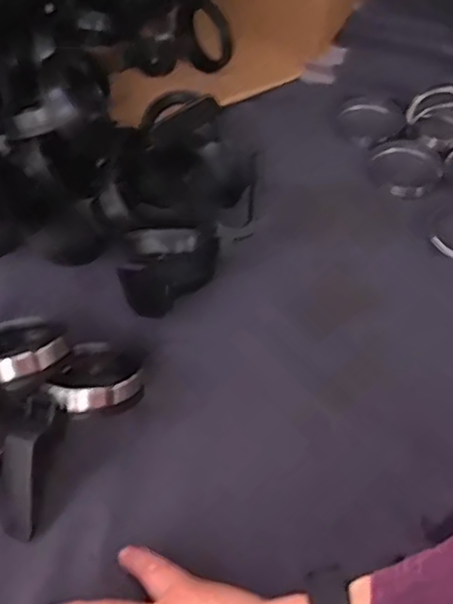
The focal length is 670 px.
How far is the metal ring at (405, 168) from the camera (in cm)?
63.9
